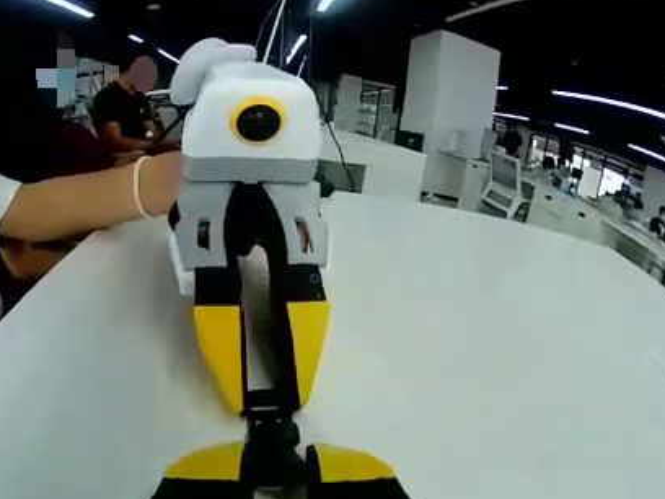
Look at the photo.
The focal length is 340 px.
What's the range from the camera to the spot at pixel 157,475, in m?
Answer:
0.104 metres
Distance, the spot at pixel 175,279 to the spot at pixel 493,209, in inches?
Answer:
130.7 inches
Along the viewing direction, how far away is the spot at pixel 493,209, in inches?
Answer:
121.0 inches
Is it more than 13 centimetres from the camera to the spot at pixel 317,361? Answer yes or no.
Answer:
Yes
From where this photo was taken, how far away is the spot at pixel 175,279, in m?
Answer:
0.248 metres
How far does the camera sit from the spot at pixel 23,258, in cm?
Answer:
40.8 centimetres
